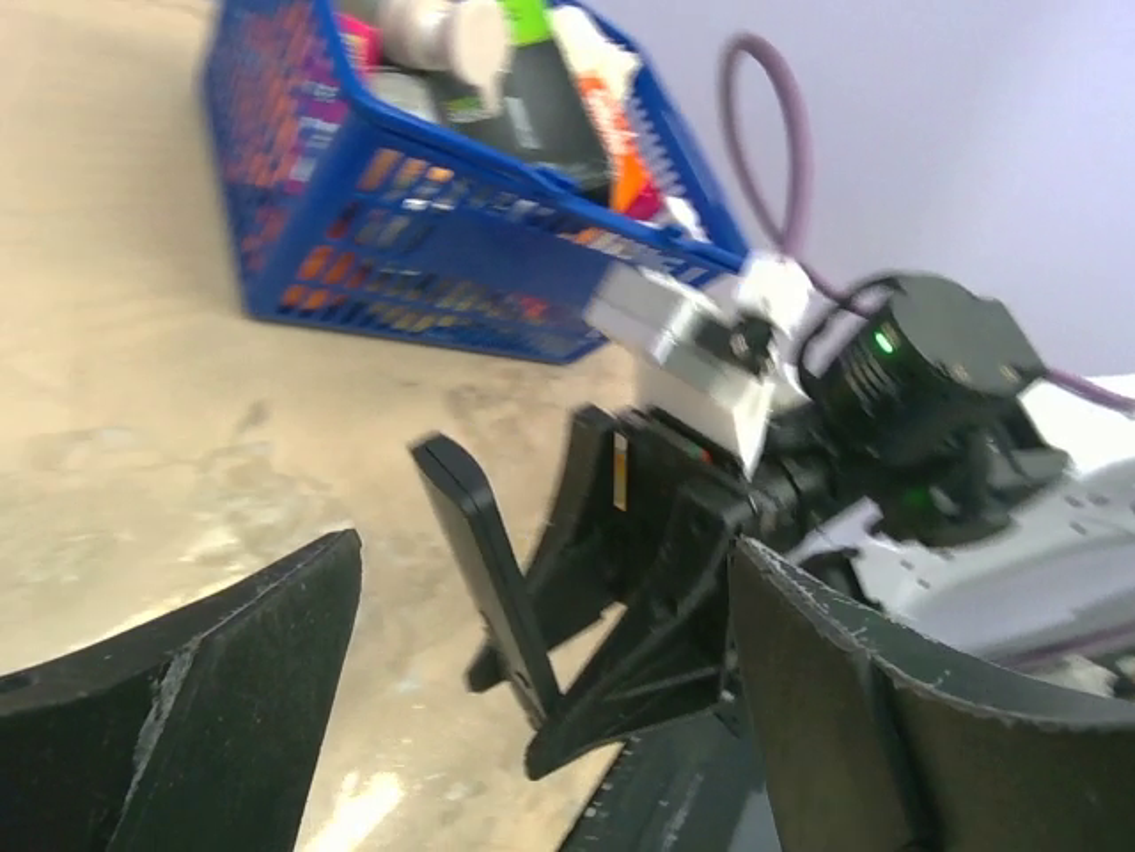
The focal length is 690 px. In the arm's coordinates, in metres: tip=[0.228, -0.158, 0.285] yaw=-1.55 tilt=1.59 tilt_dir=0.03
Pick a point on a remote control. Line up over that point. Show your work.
Remote control: pixel (479, 551)
Going straight down, the gripper lands at: (149, 813)
Gap right in the picture: about 0.007 m
Gap up in the picture: about 0.020 m
Picture right, in the arm's axes = (cos(yaw), sin(yaw)) = (cos(-1.55), sin(-1.55)) = (0.021, -1.000)
Picture up, in the arm's axes = (-sin(yaw), cos(yaw)) = (1.000, 0.021)
Move = gap right * picture right + gap up * picture up = 0.007 * (0.021, -1.000) + 0.020 * (1.000, 0.021) = (0.020, -0.007) m
New position = tip + move = (0.228, -0.158) + (0.020, -0.007) = (0.248, -0.165) m
Length of the move = sqrt(0.020^2 + (-0.007)^2) = 0.021 m
Lined up before moving (within 0.02 m)? 0.021 >= 0.02, so no
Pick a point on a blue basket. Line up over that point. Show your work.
Blue basket: pixel (284, 249)
Going straight down, the gripper lands at: (149, 813)
Gap right in the picture: about -0.059 m (measured in the arm's xy plane; from this camera angle, the point appears right of the landing spot)
Gap up in the picture: about 0.275 m
Picture right, in the arm's axes = (cos(yaw), sin(yaw)) = (cos(-1.55), sin(-1.55)) = (0.021, -1.000)
Picture up, in the arm's axes = (-sin(yaw), cos(yaw)) = (1.000, 0.021)
Move = gap right * picture right + gap up * picture up = -0.059 * (0.021, -1.000) + 0.275 * (1.000, 0.021) = (0.274, 0.065) m
New position = tip + move = (0.228, -0.158) + (0.274, 0.065) = (0.502, -0.093) m
Length of the move = sqrt(0.274^2 + 0.065^2) = 0.282 m
Lined up before moving (within 0.02 m)? 0.282 >= 0.02, so no
